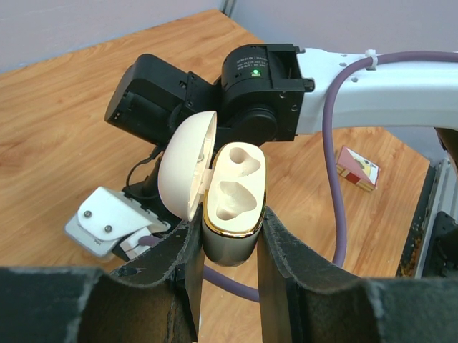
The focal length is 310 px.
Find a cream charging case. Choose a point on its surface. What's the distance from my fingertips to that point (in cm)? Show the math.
Where the fingertips would meet: pixel (232, 210), depth ≈ 14.9 cm
Cream charging case: pixel (224, 185), depth ≈ 11.9 cm
Forward = object depth - fingertip depth = 11.9 - 14.9 = -3.0 cm
Right of the fingertips ≈ -0.3 cm
Down from the fingertips ≈ -1.3 cm
Total distance = sqrt(forward^2 + right^2 + down^2) = sqrt((-3.0)^2 + (-0.3)^2 + (-1.3)^2) = 3.3 cm
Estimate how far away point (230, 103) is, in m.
0.241
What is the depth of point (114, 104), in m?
0.258
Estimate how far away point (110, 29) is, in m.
0.627
